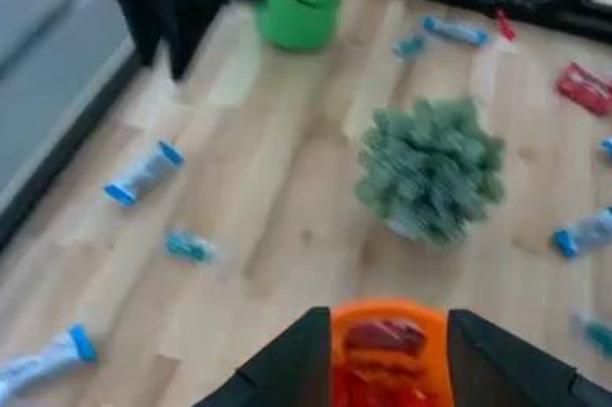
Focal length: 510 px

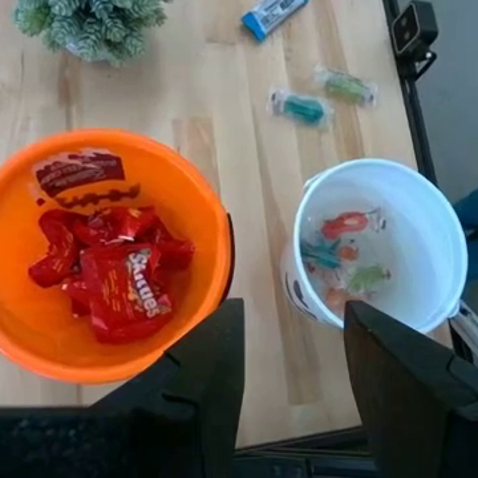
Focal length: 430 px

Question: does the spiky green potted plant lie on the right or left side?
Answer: left

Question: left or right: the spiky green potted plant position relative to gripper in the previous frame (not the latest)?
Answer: right

